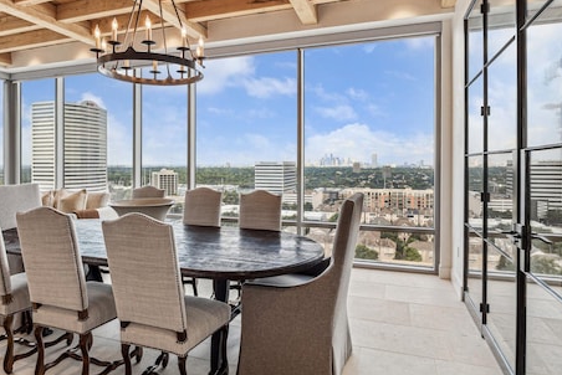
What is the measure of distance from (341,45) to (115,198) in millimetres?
4241

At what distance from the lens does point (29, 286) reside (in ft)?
7.21

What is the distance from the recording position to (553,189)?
1.74 metres

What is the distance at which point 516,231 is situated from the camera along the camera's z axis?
84.2 inches

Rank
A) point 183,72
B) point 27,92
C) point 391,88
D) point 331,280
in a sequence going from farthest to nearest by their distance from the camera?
point 27,92 → point 391,88 → point 183,72 → point 331,280

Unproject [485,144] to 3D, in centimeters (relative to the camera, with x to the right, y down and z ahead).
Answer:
(155, -33, 283)

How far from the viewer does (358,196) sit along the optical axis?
83.5 inches

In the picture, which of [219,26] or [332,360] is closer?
[332,360]

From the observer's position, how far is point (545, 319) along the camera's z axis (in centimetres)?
190

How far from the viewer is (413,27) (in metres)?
4.16

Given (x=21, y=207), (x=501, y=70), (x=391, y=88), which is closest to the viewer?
(x=501, y=70)

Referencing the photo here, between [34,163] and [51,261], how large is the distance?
542 centimetres

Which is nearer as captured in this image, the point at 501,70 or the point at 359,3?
the point at 501,70

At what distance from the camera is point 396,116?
14.6 ft

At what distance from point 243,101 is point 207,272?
3.46 metres

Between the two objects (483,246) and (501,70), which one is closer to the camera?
(501,70)

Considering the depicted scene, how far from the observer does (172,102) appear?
214 inches

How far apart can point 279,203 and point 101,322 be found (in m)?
1.65

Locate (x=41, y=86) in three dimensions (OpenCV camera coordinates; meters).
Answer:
(-4.14, -1.77, 6.28)

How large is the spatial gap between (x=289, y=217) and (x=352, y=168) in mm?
1040

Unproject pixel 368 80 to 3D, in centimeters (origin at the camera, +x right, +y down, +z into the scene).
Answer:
(107, -133, 450)

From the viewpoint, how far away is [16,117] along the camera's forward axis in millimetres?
6439

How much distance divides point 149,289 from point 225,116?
365 cm
